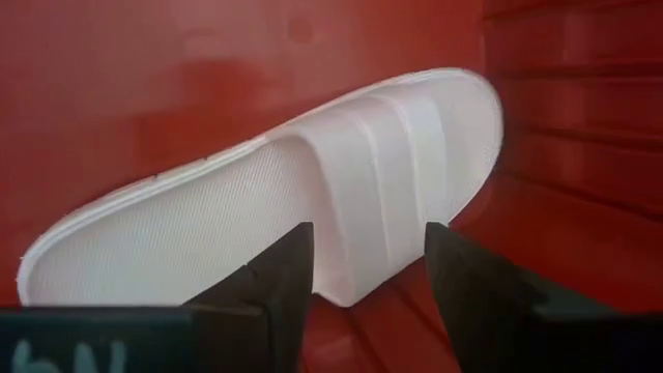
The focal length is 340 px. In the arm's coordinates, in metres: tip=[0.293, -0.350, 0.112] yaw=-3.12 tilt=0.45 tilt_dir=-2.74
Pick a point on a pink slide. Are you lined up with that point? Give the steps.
Pink slide: pixel (300, 207)
Where the gripper would land: (301, 202)
Offset right in the image: about 0.001 m
Offset up in the image: about -0.003 m
Image right, in the arm's axes = (cos(yaw), sin(yaw)) = (cos(-3.12), sin(-3.12)) = (-1.000, -0.022)
Image up, in the arm's axes = (-sin(yaw), cos(yaw)) = (0.022, -1.000)
Move = offset right * image right + offset up * image up = 0.001 * (-1.000, -0.022) + (-0.003) * (0.022, -1.000) = (-0.001, 0.003) m
Goal = tip + move = (0.293, -0.350) + (-0.001, 0.003) = (0.292, -0.347) m
Length of the move = sqrt((-0.001)^2 + 0.003^2) = 0.003 m
Lined up (within 0.02 m)? 0.003 < 0.02, so yes
